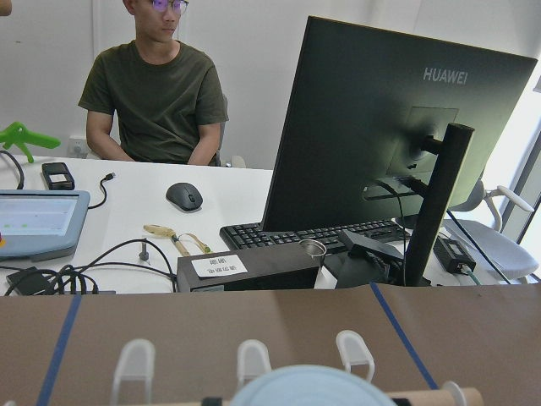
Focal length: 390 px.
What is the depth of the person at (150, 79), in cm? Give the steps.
Actual size ≈ 47.2 cm
Opposite edges: (88, 76), (220, 84)
Size in pixels = √((220 - 88)² + (84 - 76)²) = 132 px
Distance from the camera = focal length · actual size / size in pixels = 390 · 47.2 / 132 = 139.5 cm
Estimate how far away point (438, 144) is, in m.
0.63
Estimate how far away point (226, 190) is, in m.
1.04
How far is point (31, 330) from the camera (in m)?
0.42
